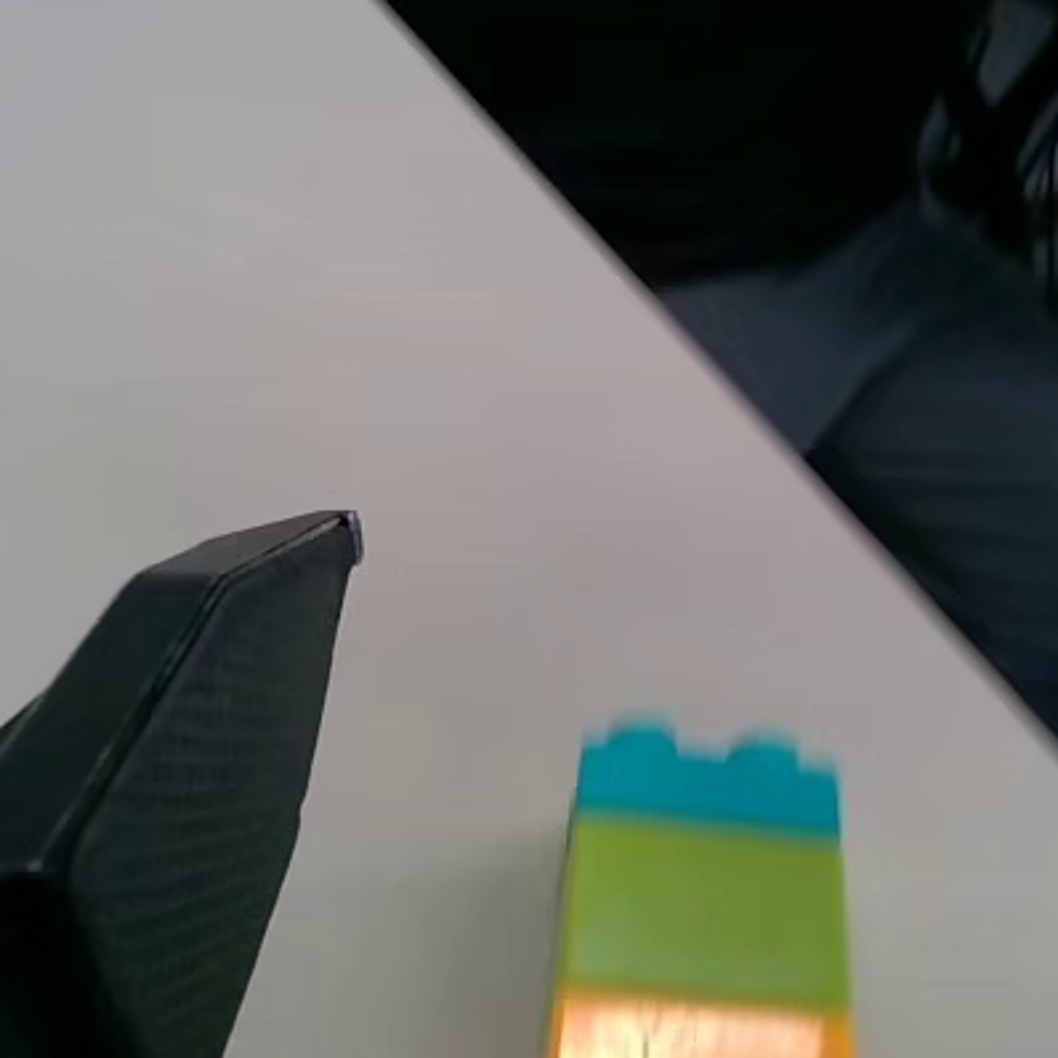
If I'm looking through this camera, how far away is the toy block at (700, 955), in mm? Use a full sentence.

Measured from the camera, the toy block at (700, 955) is 111 millimeters away.

